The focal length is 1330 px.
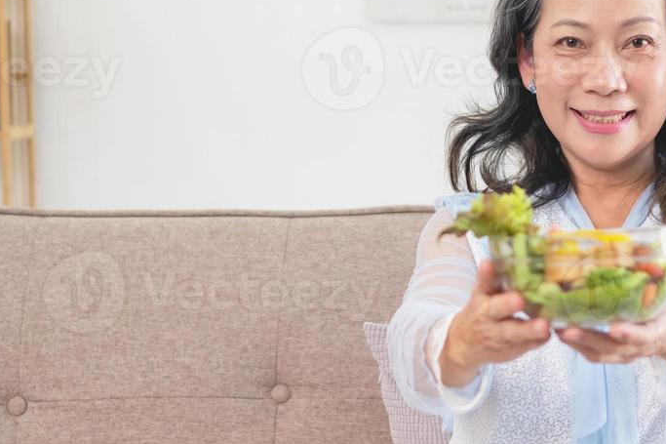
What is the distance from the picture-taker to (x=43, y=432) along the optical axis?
1.72 metres

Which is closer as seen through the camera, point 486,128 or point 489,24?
point 486,128

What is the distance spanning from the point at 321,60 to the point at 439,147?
15.7 inches

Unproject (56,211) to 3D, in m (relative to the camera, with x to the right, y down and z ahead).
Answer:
(-0.38, -0.01, 1.86)

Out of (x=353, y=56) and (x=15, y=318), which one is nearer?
(x=15, y=318)

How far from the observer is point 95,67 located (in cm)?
375

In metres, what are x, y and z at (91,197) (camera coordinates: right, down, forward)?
(-0.67, -0.07, 3.76)

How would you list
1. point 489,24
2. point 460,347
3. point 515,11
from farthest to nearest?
point 489,24 → point 515,11 → point 460,347

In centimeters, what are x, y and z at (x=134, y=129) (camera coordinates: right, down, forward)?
(-55, -25, 373)

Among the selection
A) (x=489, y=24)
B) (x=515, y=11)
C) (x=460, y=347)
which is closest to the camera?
(x=460, y=347)

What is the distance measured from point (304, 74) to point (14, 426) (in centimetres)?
209

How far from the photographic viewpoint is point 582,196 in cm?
164

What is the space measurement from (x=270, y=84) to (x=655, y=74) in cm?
222

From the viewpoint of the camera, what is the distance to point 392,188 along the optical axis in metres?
3.70

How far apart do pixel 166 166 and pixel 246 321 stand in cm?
203

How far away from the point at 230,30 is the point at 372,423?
2171 mm

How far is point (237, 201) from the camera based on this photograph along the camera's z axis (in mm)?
3718

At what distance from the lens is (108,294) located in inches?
69.8

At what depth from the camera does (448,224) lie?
62.6 inches

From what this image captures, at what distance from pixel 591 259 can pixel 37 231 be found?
983mm

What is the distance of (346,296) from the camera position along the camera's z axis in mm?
1746

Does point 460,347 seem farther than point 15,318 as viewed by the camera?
No

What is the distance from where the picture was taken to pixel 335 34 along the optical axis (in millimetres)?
3656
